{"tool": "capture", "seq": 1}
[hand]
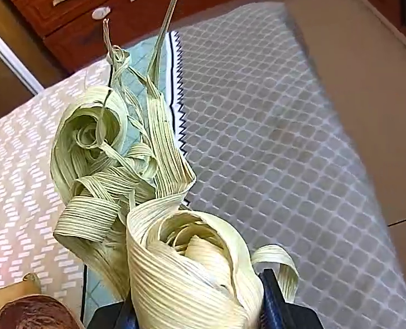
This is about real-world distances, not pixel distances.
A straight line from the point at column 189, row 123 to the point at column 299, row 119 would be 100 mm long.
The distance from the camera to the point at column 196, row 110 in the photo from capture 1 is 317 mm.
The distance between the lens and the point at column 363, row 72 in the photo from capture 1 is 918 mm.
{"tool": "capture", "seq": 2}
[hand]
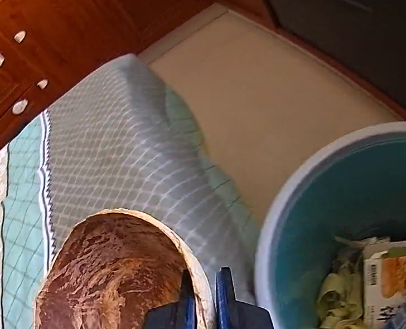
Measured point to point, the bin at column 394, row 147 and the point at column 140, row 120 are 257 mm apart.
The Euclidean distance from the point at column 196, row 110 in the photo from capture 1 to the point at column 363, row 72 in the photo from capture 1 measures 805 mm.
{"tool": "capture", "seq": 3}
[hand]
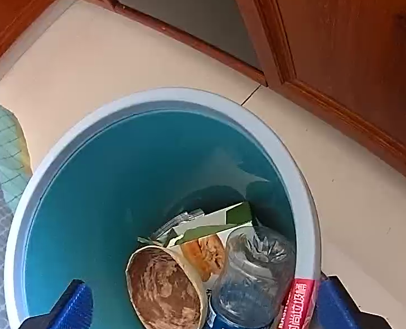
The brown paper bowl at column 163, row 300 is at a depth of 344 mm.
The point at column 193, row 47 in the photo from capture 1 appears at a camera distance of 393 mm.
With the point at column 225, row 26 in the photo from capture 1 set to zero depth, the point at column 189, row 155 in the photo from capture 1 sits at -106 mm.
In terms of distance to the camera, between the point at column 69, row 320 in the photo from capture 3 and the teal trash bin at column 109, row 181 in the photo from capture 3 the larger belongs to the teal trash bin at column 109, row 181 in the photo from capture 3.
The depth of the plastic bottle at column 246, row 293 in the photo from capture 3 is 273 mm.
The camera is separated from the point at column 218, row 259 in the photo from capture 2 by 237 mm.
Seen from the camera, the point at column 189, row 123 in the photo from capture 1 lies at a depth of 311 mm.
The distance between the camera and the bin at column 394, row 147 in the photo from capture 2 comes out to 270 mm.
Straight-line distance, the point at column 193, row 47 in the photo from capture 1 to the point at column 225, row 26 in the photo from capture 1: 48 mm.
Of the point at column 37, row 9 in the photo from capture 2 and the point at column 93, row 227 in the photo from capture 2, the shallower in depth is the point at column 93, row 227 in the photo from capture 2.
